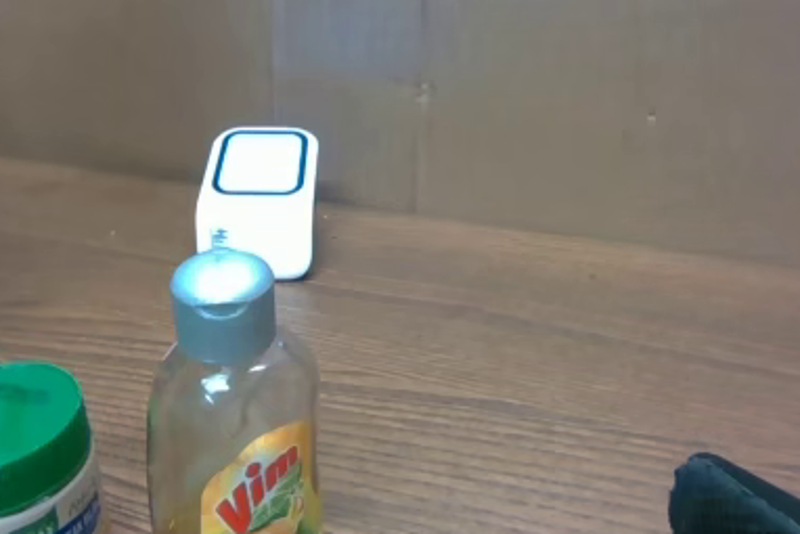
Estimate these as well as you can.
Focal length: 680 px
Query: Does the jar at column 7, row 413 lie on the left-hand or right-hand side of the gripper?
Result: Confirmed: left.
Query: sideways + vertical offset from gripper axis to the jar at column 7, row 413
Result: Move 0.134m left and 0.101m down.
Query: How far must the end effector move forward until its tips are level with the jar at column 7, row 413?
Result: Roughly 0.138m ahead of the tips.
